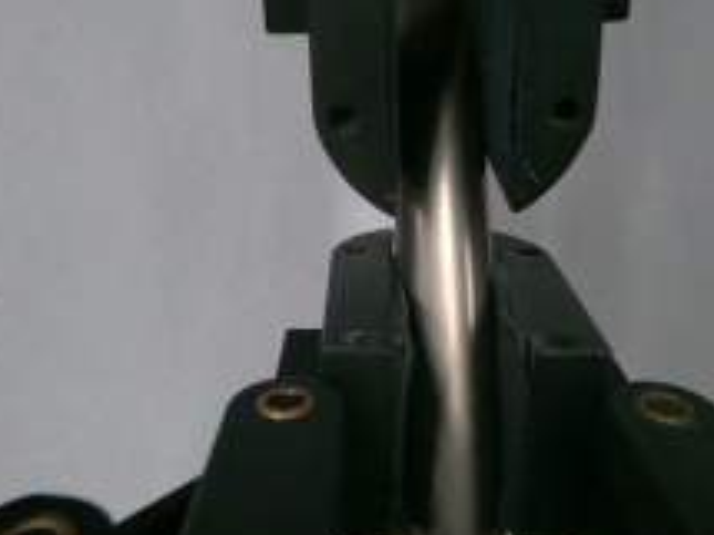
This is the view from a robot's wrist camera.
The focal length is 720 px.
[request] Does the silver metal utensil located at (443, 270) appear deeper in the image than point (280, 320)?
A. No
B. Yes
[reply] A
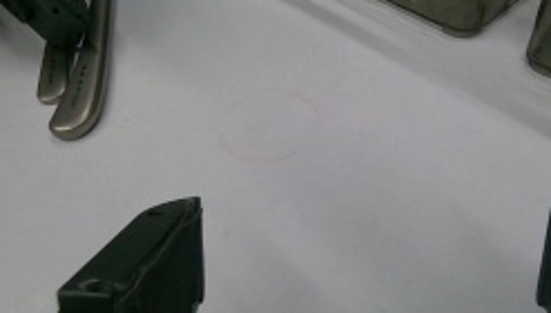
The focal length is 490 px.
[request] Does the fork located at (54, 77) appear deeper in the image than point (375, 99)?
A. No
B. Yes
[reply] B
